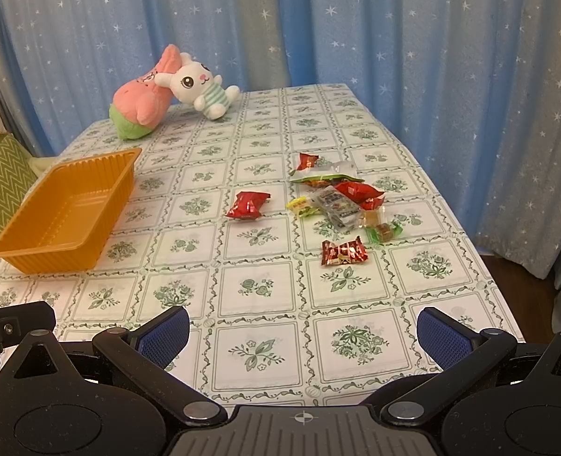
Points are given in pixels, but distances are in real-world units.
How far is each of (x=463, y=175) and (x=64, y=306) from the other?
1131 millimetres

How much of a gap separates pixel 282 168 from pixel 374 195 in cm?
18.1

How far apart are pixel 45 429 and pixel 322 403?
10.79 inches

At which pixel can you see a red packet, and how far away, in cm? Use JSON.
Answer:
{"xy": [251, 204], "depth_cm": 47.5}

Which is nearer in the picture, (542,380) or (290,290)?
(542,380)

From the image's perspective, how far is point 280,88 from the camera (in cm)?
95.3

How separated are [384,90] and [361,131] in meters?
0.43

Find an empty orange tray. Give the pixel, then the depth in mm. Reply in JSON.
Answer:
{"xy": [71, 214], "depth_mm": 569}

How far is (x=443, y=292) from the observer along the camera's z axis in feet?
1.15

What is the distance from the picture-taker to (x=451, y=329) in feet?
0.33

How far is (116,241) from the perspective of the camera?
1.621 feet

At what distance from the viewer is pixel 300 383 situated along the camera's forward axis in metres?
0.30

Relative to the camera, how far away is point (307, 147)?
0.64m

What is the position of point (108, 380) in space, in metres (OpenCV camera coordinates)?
(-0.047, 0.040, 0.079)

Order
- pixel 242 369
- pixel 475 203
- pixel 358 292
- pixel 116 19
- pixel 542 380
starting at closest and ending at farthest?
pixel 542 380 < pixel 242 369 < pixel 358 292 < pixel 116 19 < pixel 475 203

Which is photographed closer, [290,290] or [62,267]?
[290,290]

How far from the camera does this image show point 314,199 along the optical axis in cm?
48.4

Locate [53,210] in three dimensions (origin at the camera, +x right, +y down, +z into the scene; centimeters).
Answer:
(-43.3, -3.2, 56.5)

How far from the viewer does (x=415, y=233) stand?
1.410 ft
